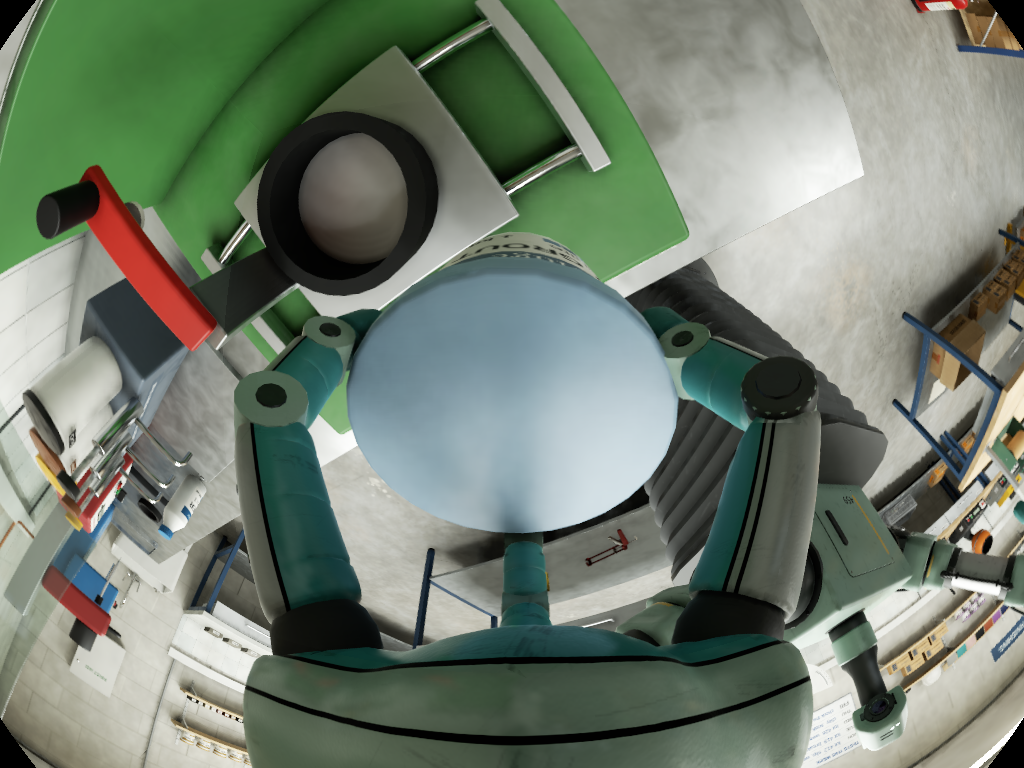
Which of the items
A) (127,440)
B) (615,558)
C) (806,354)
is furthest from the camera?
(615,558)

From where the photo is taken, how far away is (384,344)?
0.094 meters

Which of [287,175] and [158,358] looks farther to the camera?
[158,358]

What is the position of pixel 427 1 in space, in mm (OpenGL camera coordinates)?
(-63, 287, -163)

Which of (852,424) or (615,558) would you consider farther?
(615,558)

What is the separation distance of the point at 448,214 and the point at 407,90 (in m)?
0.098

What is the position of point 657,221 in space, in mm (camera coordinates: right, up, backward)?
(119, 133, -265)

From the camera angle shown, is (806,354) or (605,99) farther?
(806,354)

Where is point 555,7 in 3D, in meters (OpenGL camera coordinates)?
(0.032, 0.279, -0.169)

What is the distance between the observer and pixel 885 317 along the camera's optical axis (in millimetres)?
1329

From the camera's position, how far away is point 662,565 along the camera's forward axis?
207.1cm

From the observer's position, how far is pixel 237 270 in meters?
0.187

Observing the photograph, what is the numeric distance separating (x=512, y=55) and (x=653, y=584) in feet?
11.332

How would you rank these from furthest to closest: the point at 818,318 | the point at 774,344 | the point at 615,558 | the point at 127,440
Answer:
1. the point at 615,558
2. the point at 818,318
3. the point at 774,344
4. the point at 127,440

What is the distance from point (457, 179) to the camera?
0.224m

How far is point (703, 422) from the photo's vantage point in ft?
1.851

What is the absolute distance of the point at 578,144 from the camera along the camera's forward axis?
217mm

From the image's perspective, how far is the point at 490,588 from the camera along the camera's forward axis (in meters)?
2.177

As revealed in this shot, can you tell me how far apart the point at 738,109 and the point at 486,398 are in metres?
0.466

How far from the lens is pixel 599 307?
0.284 feet

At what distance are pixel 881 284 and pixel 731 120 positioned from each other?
78.64 inches

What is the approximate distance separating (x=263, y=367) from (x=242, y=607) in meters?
3.483

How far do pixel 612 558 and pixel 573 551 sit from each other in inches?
10.98
